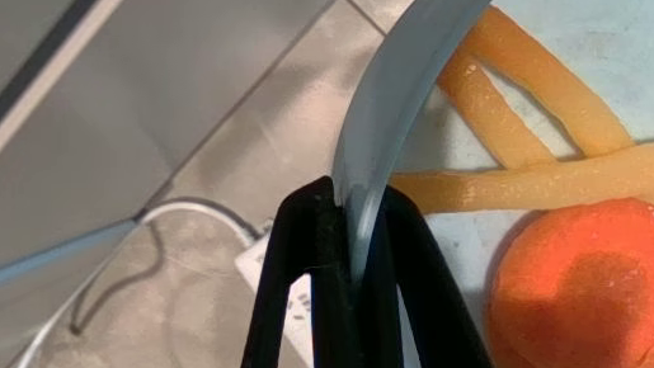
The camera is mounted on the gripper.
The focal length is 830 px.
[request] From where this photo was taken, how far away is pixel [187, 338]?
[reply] 0.79 m.
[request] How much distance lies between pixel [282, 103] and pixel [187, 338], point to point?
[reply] 0.25 m.
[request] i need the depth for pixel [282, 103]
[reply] 0.75 m.
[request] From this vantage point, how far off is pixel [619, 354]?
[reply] 0.22 m.
